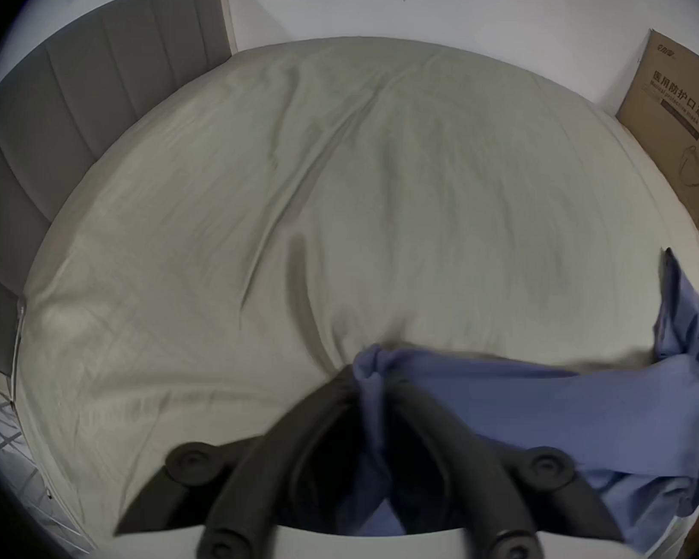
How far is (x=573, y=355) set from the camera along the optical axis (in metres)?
0.099

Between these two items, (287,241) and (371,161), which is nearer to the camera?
(287,241)

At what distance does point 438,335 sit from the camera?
11.3 centimetres

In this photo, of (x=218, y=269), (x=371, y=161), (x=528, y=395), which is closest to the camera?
(x=528, y=395)

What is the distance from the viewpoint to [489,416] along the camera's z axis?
0.095 metres

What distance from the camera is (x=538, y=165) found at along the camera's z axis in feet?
0.571

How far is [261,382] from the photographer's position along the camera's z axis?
0.349ft

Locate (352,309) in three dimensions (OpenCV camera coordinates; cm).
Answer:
(0.1, 1.5, 12.1)

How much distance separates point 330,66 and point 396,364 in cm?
44.9

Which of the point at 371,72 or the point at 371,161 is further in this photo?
the point at 371,72

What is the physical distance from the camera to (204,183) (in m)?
0.174

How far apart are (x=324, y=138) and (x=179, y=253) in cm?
15.0

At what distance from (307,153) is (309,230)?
8.3cm

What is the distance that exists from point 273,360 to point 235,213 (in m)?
0.104

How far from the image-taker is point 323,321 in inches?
4.70

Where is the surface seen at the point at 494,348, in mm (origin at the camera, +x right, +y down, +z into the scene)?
(73, 37, 107)

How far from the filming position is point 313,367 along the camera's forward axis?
10.9 centimetres

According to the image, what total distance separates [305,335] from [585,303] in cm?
18.0

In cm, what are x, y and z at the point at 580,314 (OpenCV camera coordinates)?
(14.9, 2.7, 10.9)

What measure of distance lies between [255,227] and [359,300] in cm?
8.3

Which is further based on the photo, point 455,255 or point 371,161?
point 371,161

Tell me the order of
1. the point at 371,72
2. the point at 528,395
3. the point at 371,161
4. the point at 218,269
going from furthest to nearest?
the point at 371,72 → the point at 371,161 → the point at 218,269 → the point at 528,395

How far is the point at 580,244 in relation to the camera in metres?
0.132
